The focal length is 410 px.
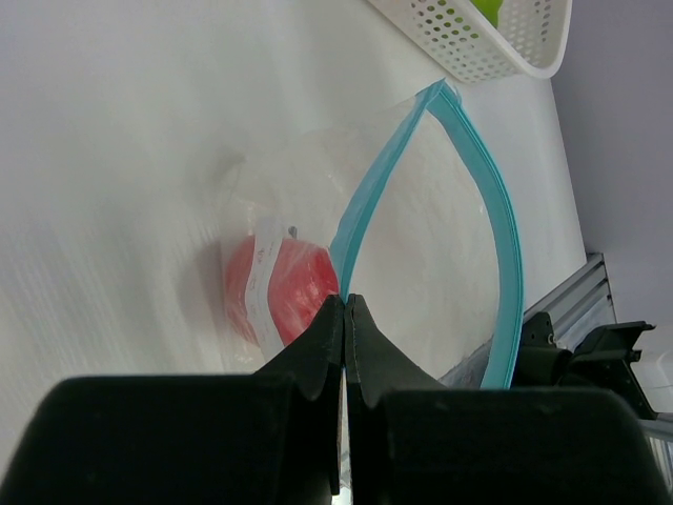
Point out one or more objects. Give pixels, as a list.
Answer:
- red ball (281, 290)

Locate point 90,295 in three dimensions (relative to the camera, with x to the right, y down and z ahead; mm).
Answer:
(-146, 24, 236)

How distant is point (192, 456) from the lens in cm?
3.1

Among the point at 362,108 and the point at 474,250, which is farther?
the point at 474,250

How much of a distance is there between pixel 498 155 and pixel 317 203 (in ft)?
0.911

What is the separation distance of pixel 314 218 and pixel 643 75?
0.518m

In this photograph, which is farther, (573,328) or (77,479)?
(573,328)

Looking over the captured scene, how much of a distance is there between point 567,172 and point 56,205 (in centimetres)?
63.1

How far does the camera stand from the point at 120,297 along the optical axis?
246mm

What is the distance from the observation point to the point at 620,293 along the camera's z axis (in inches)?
26.06

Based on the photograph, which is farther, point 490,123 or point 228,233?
point 490,123

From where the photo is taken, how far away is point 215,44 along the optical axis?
289 mm

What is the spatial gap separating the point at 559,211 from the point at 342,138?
1.279 feet

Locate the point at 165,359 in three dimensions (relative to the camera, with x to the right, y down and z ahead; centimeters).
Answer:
(-11.2, 6.7, 26.0)

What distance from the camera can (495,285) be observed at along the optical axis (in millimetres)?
480

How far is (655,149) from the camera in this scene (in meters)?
0.559

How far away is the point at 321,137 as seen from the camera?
340mm

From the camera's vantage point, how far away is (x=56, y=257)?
0.227 m
